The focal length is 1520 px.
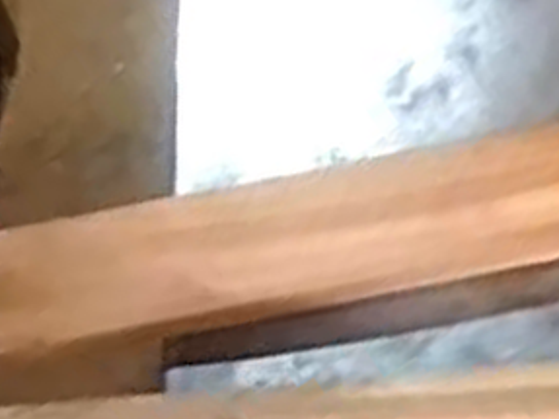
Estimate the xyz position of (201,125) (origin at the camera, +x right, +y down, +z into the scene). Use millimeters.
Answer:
(-41, -44, 802)

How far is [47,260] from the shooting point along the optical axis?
743mm

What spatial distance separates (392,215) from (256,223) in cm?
6.6

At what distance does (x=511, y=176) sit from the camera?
2.422 feet

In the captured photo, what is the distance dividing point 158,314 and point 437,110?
189mm

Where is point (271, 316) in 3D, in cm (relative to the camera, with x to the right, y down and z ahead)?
(-0.4, 5.2, 73.2)

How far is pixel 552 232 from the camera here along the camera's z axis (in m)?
0.73

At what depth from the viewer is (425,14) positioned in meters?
0.82

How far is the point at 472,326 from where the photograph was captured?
28.29 inches

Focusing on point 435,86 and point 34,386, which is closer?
point 34,386

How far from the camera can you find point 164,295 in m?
0.73

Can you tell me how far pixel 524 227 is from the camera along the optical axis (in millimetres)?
732

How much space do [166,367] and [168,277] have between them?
43 millimetres

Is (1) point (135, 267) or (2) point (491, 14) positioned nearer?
(1) point (135, 267)

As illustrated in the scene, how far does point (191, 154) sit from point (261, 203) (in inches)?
2.57

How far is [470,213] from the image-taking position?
73.3 centimetres

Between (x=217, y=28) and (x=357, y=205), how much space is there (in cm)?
15.4

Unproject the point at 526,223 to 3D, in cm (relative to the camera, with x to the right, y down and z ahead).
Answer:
(12.0, 0.7, 73.3)

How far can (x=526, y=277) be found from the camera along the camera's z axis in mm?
733

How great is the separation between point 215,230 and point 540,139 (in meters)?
0.17
